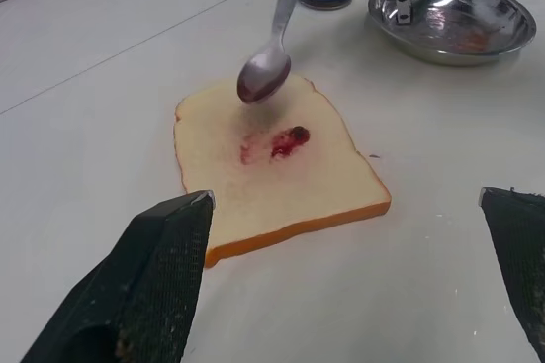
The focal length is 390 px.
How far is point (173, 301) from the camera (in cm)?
7.3
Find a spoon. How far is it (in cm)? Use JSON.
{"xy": [267, 74], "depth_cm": 26.1}
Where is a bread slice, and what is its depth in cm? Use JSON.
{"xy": [297, 181], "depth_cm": 24.4}
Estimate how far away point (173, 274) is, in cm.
7.4
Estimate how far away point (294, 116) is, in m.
0.28
